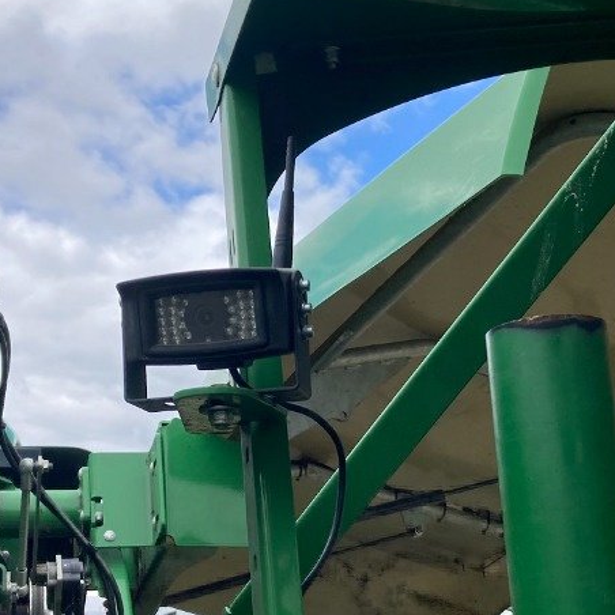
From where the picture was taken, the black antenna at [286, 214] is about 140.2 cm away.
